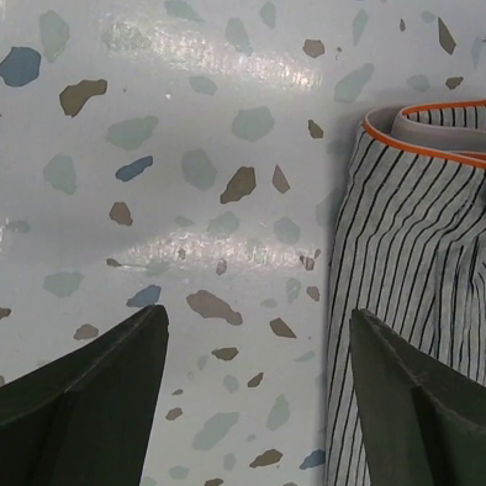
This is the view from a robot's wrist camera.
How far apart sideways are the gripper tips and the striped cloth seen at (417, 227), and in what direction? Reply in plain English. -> The off-center distance of the striped cloth seen at (417, 227) from the gripper centerline is 0.073 m to the right.
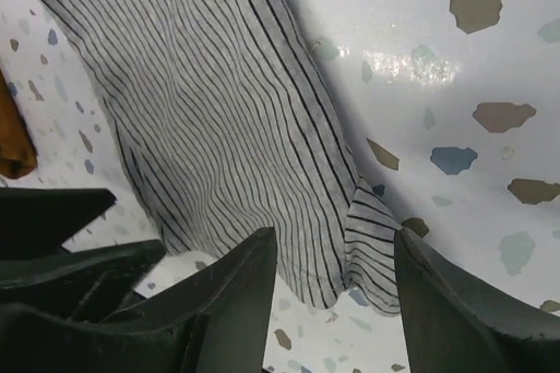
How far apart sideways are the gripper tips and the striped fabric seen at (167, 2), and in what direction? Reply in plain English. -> The off-center distance of the striped fabric seen at (167, 2) from the gripper centerline is 0.083 m to the left.
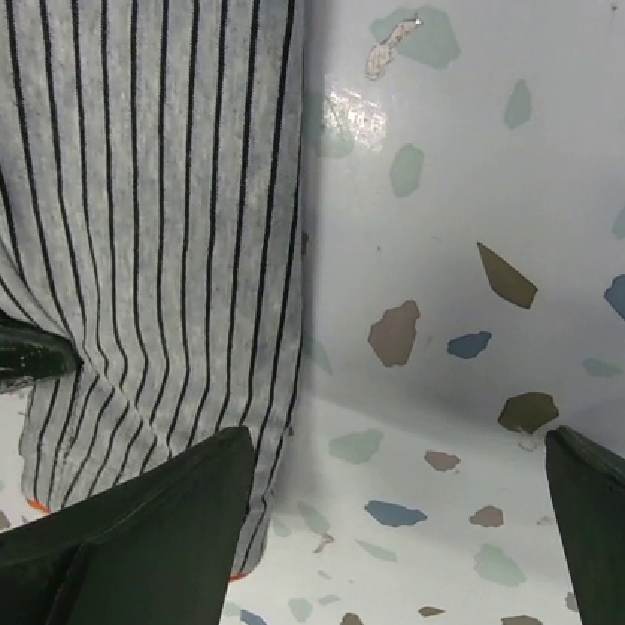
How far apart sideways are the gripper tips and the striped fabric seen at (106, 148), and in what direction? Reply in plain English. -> The off-center distance of the striped fabric seen at (106, 148) from the gripper centerline is 0.068 m to the left.
